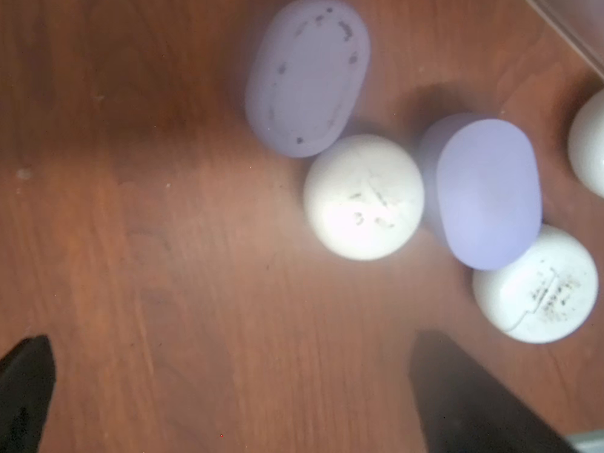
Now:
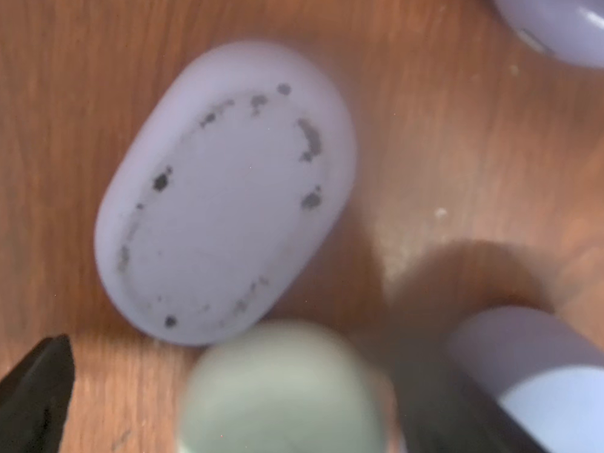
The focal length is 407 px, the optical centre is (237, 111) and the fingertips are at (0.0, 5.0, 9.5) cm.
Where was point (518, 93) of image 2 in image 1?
out of view
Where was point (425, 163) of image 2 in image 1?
[405, 42]
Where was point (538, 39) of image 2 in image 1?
out of view
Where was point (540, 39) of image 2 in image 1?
out of view
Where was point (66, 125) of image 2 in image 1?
[207, 75]
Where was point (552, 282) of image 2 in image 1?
[494, 91]
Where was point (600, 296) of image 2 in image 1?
[523, 93]
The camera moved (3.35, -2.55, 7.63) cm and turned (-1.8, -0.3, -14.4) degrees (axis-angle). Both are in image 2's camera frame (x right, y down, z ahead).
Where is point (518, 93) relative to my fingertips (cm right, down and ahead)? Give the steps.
Same point in image 1: out of view, so can't triangulate
Estimated depth: about 9.5 cm
Right of the camera = (x - centre x) * depth / focal length = (518 - 237) * 9.5 / 407 = 6.6 cm
Down from the camera = (y - centre y) * depth / focal length = (93 - 111) * 9.5 / 407 = -0.4 cm
From the fingertips = (right, down, depth) - fingertips = (6.6, -0.4, 9.5) - (0.0, 5.0, 9.5) = (6.6, -5.4, 0.0) cm
If I closed now, would that point be between the fingertips? no
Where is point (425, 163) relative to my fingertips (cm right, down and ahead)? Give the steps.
Same point in image 1: (405, 42)
Lens distortion: small, but non-square pixels can throw off triangulation
Estimated depth: about 9.8 cm
Right of the camera = (x - centre x) * depth / focal length = (425 - 237) * 9.8 / 407 = 4.5 cm
Down from the camera = (y - centre y) * depth / focal length = (163 - 111) * 9.8 / 407 = 1.3 cm
From the fingertips = (right, down, depth) - fingertips = (4.5, 1.3, 9.8) - (0.0, 5.0, 9.5) = (4.5, -3.7, 0.3) cm
If I closed now, would that point be between the fingertips? no
